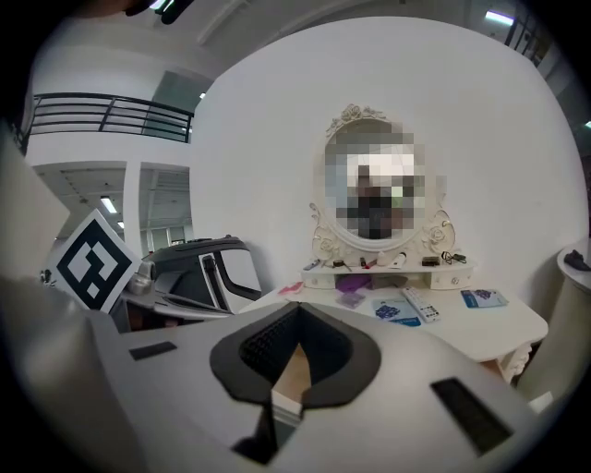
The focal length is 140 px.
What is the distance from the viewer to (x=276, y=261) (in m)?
0.902

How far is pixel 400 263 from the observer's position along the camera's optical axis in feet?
1.501

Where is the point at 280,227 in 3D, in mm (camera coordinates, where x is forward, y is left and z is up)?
(852, 117, 49)

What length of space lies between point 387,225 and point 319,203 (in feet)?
1.116

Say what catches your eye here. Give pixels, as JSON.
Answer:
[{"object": "table", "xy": [472, 328]}]

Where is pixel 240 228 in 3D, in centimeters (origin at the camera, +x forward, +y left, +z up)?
(107.3, 47.2, 5.6)

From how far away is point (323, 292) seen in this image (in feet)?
1.890

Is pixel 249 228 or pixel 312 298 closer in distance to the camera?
pixel 312 298

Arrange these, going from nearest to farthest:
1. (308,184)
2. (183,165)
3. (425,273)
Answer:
(425,273) < (308,184) < (183,165)

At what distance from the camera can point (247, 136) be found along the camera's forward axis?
3.070 ft

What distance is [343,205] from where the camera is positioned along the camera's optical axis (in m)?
0.655

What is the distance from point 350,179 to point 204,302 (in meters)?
0.878

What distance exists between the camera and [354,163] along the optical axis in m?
0.599

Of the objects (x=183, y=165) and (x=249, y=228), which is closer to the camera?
(x=249, y=228)

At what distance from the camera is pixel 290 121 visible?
2.358ft

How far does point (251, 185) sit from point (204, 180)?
3.057 feet

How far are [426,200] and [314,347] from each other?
658mm

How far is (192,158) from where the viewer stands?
164.2cm
